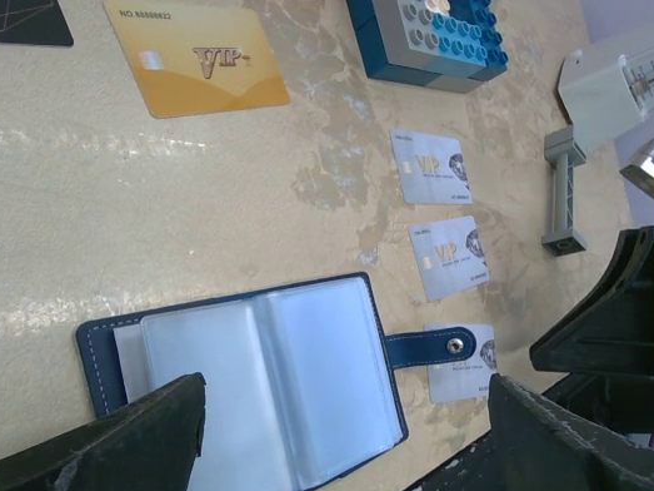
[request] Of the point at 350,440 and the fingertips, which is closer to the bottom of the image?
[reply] The point at 350,440.
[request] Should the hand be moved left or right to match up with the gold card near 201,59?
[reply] Left.
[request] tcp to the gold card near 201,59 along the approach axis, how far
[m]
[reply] 0.170 meters.
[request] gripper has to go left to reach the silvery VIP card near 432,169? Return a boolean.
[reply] False
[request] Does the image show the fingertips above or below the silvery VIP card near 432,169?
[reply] Below.
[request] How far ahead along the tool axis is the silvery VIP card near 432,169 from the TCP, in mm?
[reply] 235 millimeters.
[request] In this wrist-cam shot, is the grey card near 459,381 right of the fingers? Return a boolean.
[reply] True
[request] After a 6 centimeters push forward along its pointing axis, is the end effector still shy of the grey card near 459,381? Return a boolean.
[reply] True
